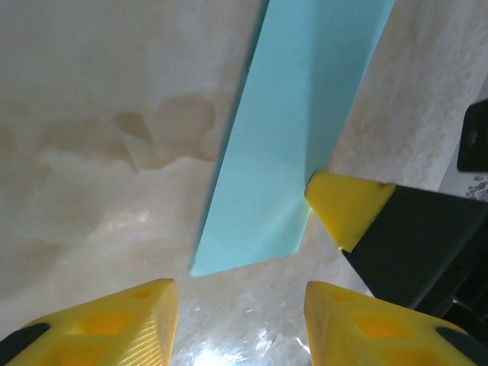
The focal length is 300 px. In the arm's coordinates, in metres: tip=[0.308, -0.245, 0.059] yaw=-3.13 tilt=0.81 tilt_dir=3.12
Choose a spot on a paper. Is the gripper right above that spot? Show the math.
Paper: at (316, 46)
Where the gripper would land: (162, 235)
Offset right in the picture ≈ 0.095 m
Offset up in the picture ≈ 0.067 m
Picture right, in the arm's axes = (cos(yaw), sin(yaw)) = (cos(-3.13), sin(-3.13)) = (-1.000, -0.012)
Picture up, in the arm's axes = (-sin(yaw), cos(yaw)) = (0.012, -1.000)
Move = offset right × picture right + offset up × picture up = 0.095 × (-1.000, -0.012) + 0.067 × (0.012, -1.000) = (-0.094, -0.068) m
New position = tip + move = (0.308, -0.245) + (-0.094, -0.068) = (0.214, -0.313) m
Length of the move = √((-0.094)² + (-0.068)²) = 0.116 m
Lined up (within 0.02 m)? 0.116 ≥ 0.02, so no
